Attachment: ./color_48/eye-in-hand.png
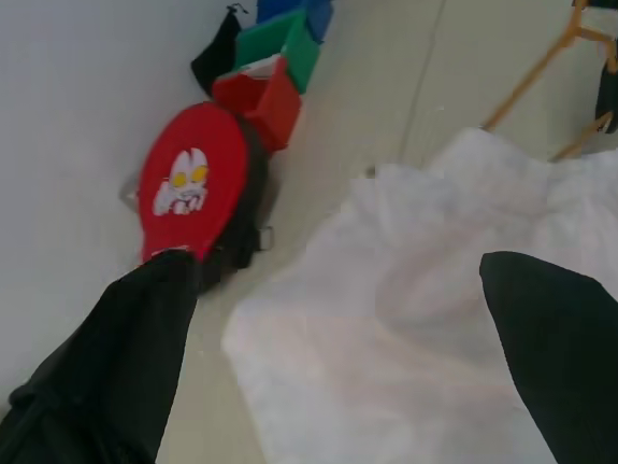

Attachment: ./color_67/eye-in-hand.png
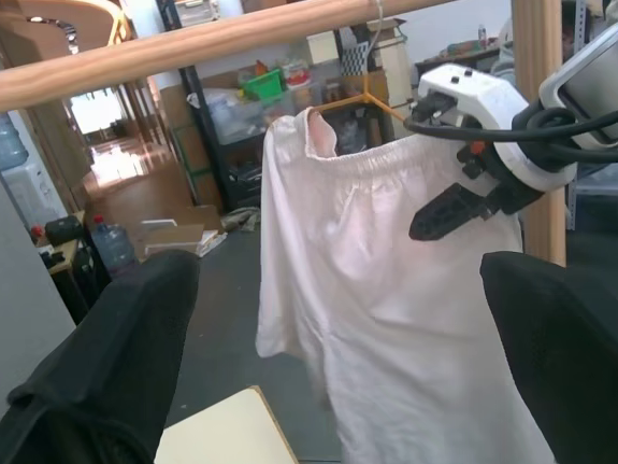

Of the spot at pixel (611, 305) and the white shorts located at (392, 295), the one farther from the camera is the white shorts located at (392, 295).
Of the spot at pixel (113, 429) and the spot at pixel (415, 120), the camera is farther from the spot at pixel (415, 120).
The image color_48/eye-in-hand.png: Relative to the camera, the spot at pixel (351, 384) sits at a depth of 347 millimetres.
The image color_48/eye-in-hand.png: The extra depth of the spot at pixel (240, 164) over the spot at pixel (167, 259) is 383 millimetres.
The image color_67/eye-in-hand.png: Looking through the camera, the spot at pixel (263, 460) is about 440 millimetres away.
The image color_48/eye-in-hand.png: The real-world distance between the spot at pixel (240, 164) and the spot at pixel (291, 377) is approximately 235 millimetres.
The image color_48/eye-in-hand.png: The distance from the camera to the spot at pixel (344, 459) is 332 millimetres.
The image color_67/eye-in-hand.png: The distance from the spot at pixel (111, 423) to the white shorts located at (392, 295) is 374 millimetres.
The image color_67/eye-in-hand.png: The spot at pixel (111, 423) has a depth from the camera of 63 millimetres.
